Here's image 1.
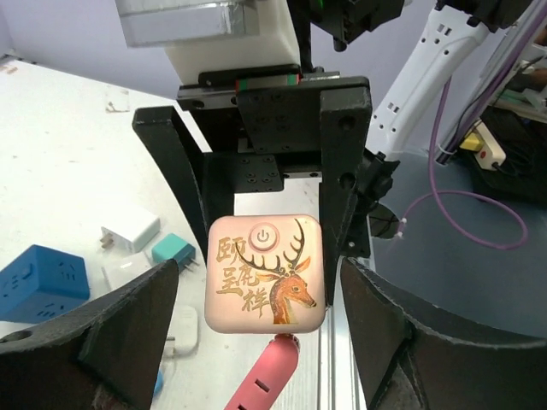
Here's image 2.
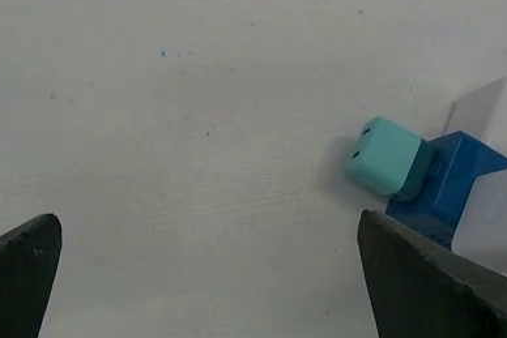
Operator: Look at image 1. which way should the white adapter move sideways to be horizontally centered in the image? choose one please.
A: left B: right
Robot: B
